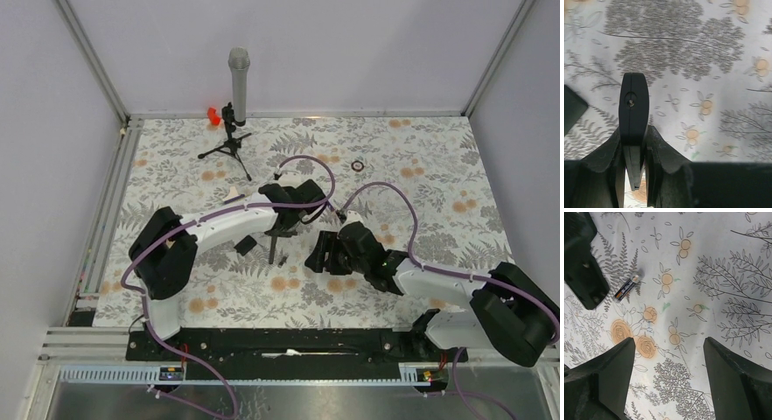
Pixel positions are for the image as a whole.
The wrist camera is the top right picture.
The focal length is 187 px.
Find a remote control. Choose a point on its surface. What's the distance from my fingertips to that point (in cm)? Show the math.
Where the fingertips would meet: at (638, 129), depth ≈ 14.9 cm
Remote control: at (633, 108), depth ≈ 8.5 cm
Forward = object depth - fingertip depth = 8.5 - 14.9 = -6.4 cm
Right of the fingertips ≈ -0.1 cm
Down from the fingertips ≈ -1.8 cm
Distance = sqrt(forward^2 + right^2 + down^2) = sqrt((-6.4)^2 + (-0.1)^2 + (-1.8)^2) = 6.6 cm
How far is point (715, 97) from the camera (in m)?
0.188
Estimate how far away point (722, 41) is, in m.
0.170
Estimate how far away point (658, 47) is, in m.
0.179
